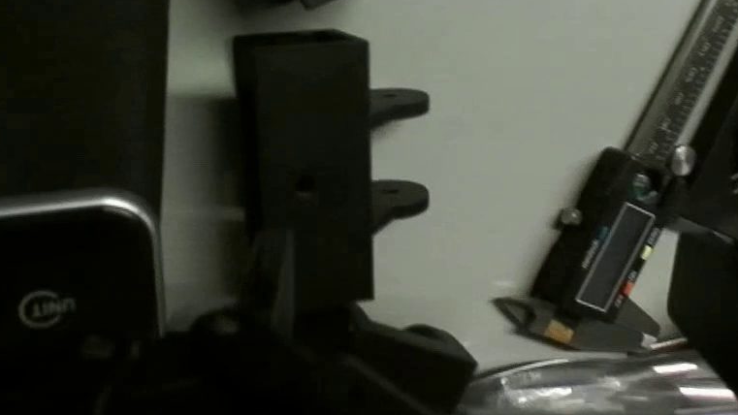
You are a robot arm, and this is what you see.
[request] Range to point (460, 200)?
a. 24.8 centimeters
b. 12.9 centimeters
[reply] a. 24.8 centimeters
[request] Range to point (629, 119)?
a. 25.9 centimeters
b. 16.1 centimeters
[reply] a. 25.9 centimeters
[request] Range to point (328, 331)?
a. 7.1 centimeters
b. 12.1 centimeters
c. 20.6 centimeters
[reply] c. 20.6 centimeters
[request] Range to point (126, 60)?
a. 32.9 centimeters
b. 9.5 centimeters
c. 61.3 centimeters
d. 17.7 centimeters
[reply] d. 17.7 centimeters
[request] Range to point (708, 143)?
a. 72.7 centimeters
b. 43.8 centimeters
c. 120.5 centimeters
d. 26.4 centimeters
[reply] d. 26.4 centimeters
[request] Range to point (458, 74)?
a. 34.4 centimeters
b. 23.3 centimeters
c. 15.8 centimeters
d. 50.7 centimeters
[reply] b. 23.3 centimeters
